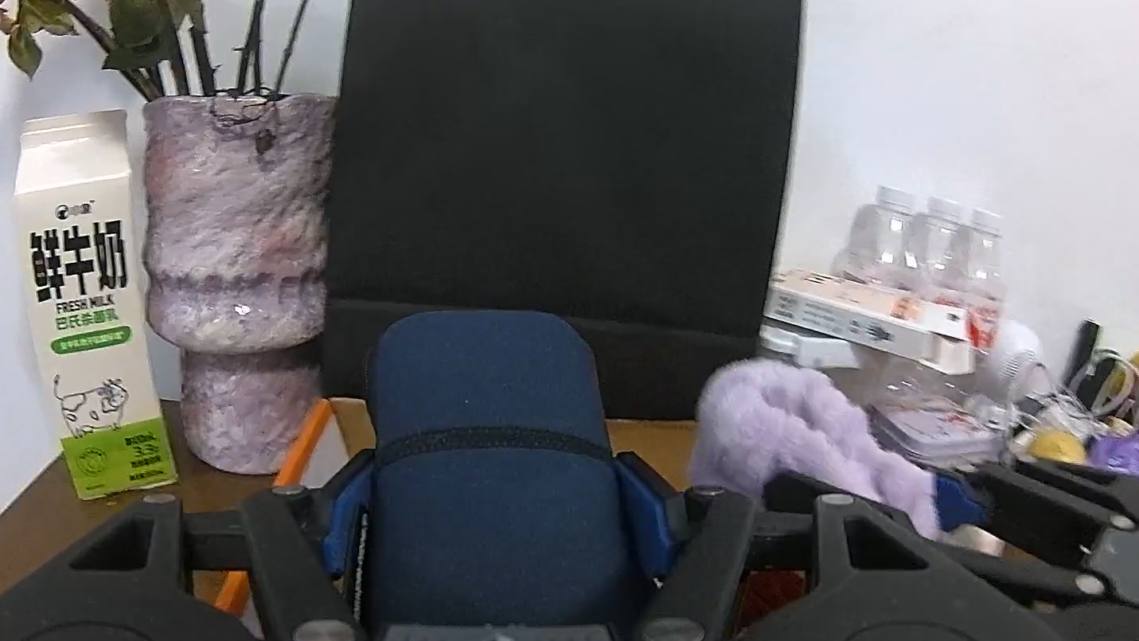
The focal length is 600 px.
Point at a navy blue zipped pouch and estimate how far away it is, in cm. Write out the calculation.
Position in the image: (488, 423)
Edge pixels: (372, 470), (617, 470)
Apparent size = 617 - 372 = 245 px
Physical size: about 5.7 cm
Depth = focal length * physical size / apparent size = 600 * 5.7 / 245 = 14.0 cm
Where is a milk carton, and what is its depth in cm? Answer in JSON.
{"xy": [90, 303], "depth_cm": 27.4}
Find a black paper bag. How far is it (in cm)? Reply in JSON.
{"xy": [567, 168], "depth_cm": 30.3}
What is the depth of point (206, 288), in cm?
30.1
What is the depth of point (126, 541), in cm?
7.8
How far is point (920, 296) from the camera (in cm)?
39.1
